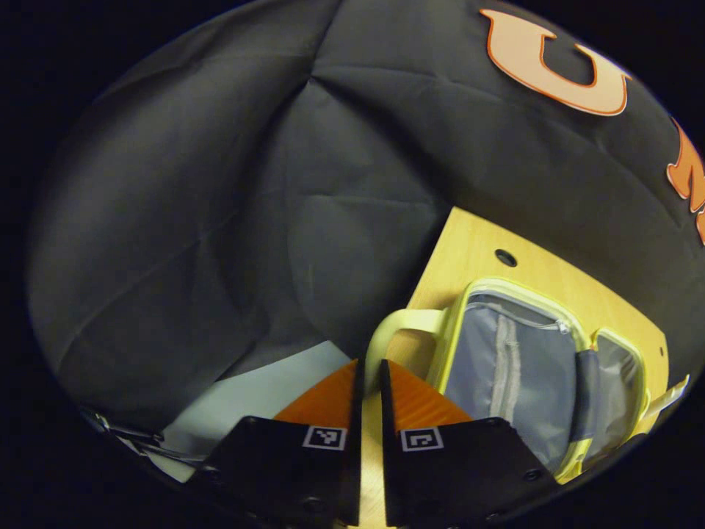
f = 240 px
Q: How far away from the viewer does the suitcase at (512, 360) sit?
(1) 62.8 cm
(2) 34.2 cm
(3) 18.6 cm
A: (3)
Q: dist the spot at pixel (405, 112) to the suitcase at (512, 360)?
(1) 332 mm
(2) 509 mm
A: (2)
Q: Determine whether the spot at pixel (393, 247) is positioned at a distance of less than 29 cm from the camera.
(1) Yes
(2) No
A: (2)
